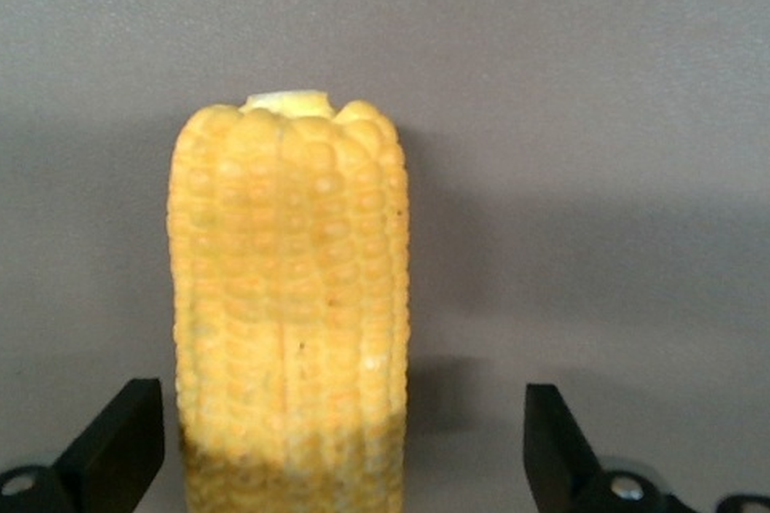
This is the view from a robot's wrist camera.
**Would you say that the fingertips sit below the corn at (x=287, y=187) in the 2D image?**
Yes.

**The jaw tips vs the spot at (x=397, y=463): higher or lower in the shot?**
Higher.

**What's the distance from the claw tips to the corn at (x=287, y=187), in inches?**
3.0 in.

